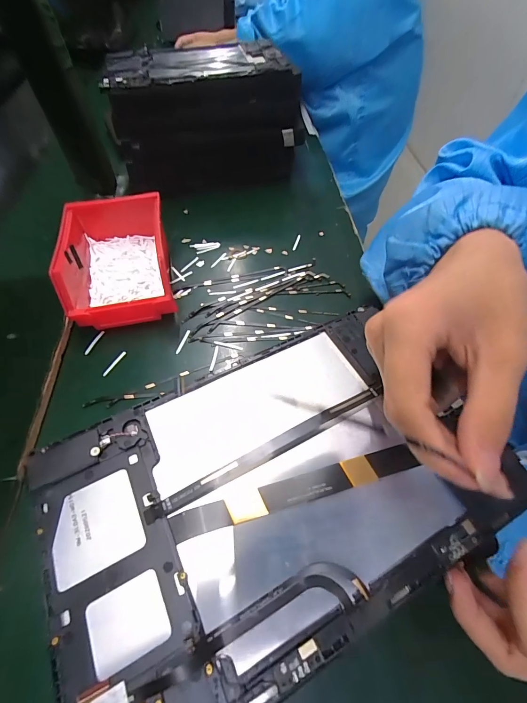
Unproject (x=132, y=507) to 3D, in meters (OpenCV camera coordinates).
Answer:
(-0.067, 0.080, 0.167)

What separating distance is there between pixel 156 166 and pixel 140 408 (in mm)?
407

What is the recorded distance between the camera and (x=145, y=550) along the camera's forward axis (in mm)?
155

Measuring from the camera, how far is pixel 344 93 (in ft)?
2.144

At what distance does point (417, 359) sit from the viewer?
13.0 centimetres

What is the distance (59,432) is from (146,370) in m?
0.091

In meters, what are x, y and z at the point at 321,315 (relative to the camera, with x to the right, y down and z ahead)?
(0.065, -0.040, 0.364)

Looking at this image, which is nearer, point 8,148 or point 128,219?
point 128,219

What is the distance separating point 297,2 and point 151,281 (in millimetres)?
580

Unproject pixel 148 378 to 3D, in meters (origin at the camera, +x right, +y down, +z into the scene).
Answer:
(-0.113, 0.027, 0.321)

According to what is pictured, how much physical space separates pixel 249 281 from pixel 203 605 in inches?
12.60

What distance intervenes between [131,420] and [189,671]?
11.7 centimetres

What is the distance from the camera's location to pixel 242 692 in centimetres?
12.8

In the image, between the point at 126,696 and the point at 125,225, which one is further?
the point at 125,225

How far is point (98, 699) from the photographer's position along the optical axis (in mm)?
126

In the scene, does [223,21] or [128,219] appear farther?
[223,21]

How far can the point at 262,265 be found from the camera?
0.409 metres

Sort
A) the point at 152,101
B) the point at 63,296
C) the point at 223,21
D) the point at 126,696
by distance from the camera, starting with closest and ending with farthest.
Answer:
the point at 126,696 < the point at 63,296 < the point at 152,101 < the point at 223,21

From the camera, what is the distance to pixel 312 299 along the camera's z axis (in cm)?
37.7

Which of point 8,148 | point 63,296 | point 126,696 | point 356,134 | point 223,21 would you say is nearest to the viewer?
point 126,696

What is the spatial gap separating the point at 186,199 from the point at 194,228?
68 millimetres

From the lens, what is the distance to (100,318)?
0.332m

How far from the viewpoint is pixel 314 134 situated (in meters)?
0.636
